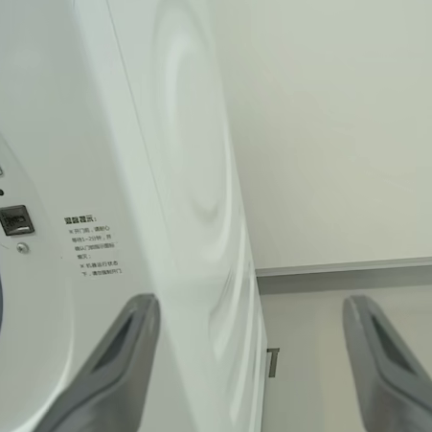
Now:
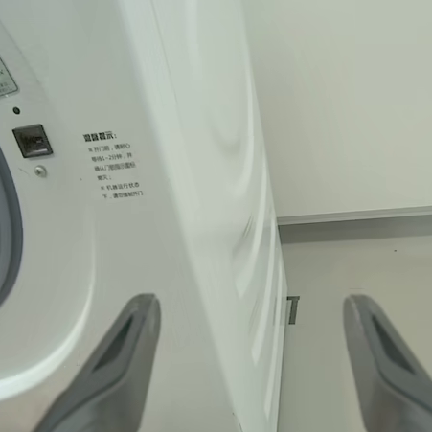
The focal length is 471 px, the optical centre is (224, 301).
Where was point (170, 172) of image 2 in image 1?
[147, 252]
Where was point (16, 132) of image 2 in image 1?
[0, 212]
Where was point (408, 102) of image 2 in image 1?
[380, 163]
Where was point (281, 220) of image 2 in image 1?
[260, 272]
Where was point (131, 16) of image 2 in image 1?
[111, 112]
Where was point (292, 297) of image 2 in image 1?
[272, 349]
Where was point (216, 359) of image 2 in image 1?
[194, 426]
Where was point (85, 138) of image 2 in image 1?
[66, 221]
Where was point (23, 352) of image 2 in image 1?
[0, 419]
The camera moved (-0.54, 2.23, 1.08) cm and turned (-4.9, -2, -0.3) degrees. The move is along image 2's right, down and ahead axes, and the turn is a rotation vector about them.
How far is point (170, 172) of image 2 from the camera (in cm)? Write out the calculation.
Match in image 1: (147, 252)
Lens distortion: small
Without the rotation = (147, 252) rotated by (4.9, 2, 0.3) degrees = (163, 211)
Disparity in y = 211 - 172 = 39 px
Pixels from centre = 211 - 301 = -90 px
Depth = (focal length × move down - pixels from centre × move ahead) / disparity = (471 × 2.23 - (-90) × 1.08) / 39 = (1050.33 - (-97.2)) / 39 = 1147.53 / 39 = 29.4 cm
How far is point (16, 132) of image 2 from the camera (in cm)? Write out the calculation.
Match in image 1: (0, 212)
Lens distortion: small
Without the rotation = (0, 212) rotated by (4.9, 2, 0.3) degrees = (16, 170)
Disparity in y = 170 - 132 = 38 px
Pixels from centre = 170 - 301 = -131 px
Depth = (focal length × move down - pixels from centre × move ahead) / disparity = (471 × 2.23 - (-131) × 1.08) / 38 = (1050.33 - (-141.48)) / 38 = 1191.81 / 38 = 31.4 cm
